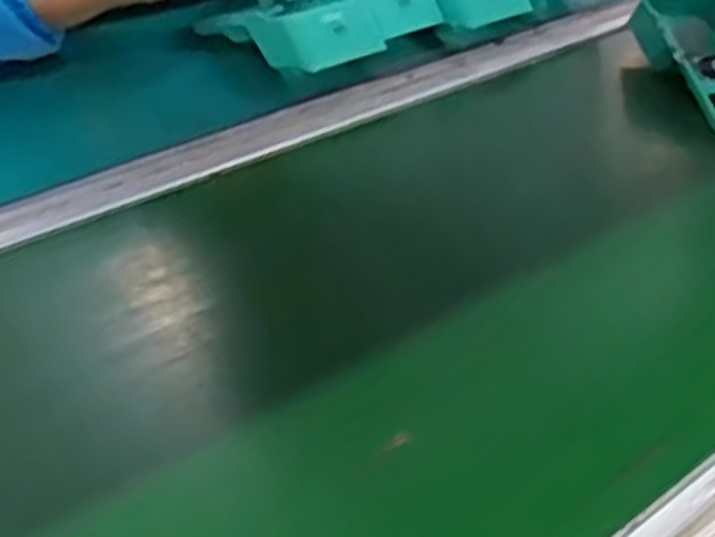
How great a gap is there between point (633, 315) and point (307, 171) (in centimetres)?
32.4

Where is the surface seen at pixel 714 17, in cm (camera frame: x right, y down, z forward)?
(31.9, -22.4, 79.0)

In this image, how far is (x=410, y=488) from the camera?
33.63 inches

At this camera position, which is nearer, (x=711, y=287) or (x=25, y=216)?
(x=25, y=216)

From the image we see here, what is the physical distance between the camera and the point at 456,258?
83.0 cm

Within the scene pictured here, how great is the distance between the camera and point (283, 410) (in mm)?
881

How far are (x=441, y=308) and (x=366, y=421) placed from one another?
0.134m

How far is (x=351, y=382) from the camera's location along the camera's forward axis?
2.865ft

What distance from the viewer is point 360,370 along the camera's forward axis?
0.871 meters

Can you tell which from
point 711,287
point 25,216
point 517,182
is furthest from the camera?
point 517,182

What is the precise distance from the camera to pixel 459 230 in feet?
2.708

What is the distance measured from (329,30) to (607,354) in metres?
0.358

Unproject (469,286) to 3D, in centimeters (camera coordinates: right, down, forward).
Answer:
(10.5, 1.7, 83.1)

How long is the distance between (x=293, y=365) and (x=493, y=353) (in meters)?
0.196

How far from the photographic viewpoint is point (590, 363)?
786 millimetres

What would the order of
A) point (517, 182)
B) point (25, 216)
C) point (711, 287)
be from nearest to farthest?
1. point (25, 216)
2. point (711, 287)
3. point (517, 182)

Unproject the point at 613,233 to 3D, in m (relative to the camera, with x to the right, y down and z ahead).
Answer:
(0.226, -0.031, 0.773)

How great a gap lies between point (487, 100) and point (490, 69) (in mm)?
33

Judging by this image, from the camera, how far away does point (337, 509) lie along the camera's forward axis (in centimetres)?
86.4

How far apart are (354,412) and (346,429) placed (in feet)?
0.061

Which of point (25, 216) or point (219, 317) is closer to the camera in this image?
point (25, 216)

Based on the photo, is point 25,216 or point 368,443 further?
point 368,443

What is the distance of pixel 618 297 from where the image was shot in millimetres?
767
